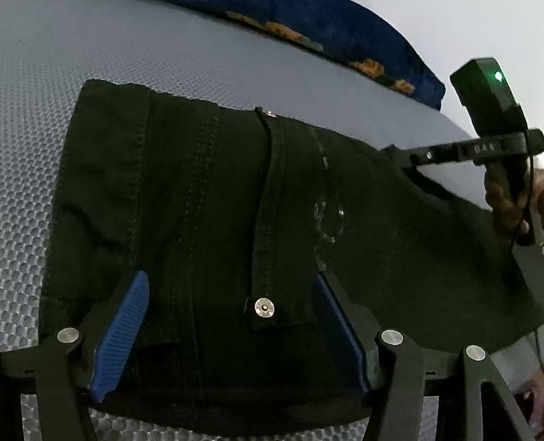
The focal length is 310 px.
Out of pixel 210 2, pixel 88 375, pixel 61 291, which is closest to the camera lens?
pixel 88 375

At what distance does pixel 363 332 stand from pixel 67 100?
261 mm

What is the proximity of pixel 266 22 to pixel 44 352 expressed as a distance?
1.784 ft

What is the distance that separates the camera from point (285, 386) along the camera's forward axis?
0.460 ft

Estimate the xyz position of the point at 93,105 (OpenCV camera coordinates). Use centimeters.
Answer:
(-9.0, -5.9, 13.3)

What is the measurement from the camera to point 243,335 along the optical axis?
14.1cm

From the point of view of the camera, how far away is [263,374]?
13.8 centimetres

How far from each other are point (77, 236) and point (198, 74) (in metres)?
0.253

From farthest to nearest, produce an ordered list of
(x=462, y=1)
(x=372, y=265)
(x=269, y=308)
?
(x=462, y=1), (x=372, y=265), (x=269, y=308)

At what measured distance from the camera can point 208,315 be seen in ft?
0.440

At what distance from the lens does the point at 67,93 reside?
0.205 m

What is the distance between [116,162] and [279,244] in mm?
95

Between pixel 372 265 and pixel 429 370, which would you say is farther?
pixel 372 265

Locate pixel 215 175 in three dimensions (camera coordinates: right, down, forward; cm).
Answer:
(-2.9, -2.4, 15.9)

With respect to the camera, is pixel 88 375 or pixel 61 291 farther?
pixel 61 291

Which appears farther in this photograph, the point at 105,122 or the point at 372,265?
the point at 372,265

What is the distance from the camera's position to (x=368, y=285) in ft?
0.670

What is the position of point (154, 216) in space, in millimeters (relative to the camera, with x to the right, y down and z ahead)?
(-53, -1, 136)

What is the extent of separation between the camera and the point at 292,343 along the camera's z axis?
0.493ft

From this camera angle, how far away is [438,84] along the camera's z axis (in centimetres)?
63.1

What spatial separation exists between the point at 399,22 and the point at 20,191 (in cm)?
74.6

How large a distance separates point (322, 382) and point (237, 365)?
0.162 ft

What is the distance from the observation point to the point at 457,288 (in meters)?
0.260
